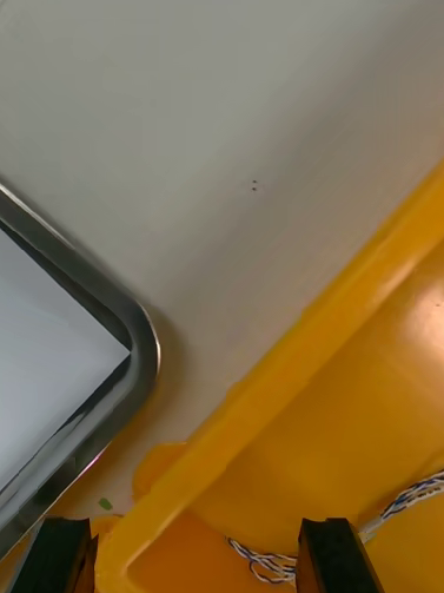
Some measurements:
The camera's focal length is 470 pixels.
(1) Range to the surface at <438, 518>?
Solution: Approximately 25.9 centimeters.
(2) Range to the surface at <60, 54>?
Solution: Approximately 21.0 centimeters.
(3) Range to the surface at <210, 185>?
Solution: Approximately 22.4 centimeters.
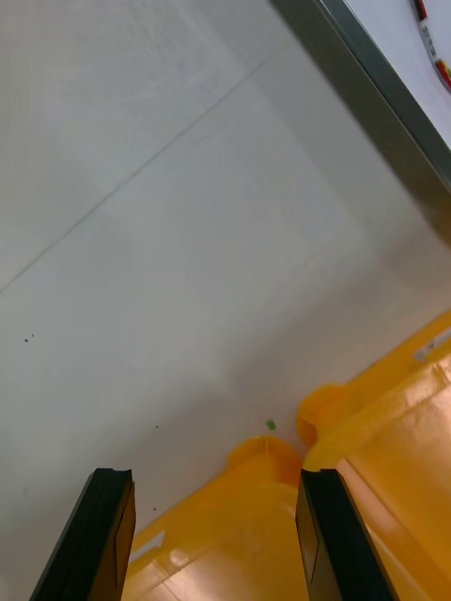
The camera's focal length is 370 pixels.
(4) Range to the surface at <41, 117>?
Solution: Approximately 23.1 centimeters.
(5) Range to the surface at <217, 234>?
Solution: Approximately 23.8 centimeters.
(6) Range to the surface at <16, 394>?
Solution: Approximately 26.0 centimeters.
